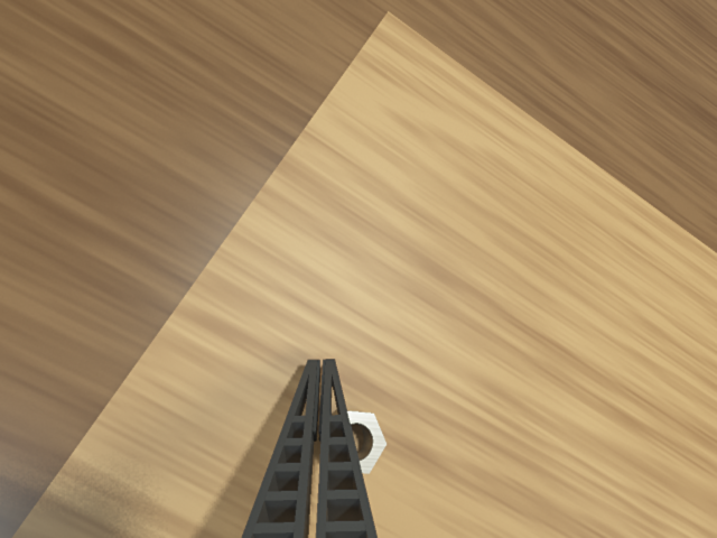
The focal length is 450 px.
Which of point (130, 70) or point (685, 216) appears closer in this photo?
point (130, 70)

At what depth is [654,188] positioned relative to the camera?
0.248m

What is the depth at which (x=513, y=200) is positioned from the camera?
0.214 meters

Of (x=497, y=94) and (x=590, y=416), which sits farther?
(x=497, y=94)

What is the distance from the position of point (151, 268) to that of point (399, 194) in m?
0.102

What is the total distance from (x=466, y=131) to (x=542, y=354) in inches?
4.28

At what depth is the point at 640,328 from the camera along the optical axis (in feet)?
0.716

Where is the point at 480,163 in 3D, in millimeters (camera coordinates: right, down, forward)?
(58, -50, 213)

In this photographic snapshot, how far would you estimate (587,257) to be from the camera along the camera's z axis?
0.719 ft

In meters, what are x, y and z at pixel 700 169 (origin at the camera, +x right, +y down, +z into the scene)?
(0.202, -0.058, 0.265)

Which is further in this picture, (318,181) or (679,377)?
(679,377)

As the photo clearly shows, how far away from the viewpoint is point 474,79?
226 millimetres

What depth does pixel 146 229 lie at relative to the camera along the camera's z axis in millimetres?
159

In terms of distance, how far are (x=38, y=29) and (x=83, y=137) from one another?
45 mm

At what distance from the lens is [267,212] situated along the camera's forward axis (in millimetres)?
174

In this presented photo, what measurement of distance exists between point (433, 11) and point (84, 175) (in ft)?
0.594

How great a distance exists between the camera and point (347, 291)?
17.6 centimetres
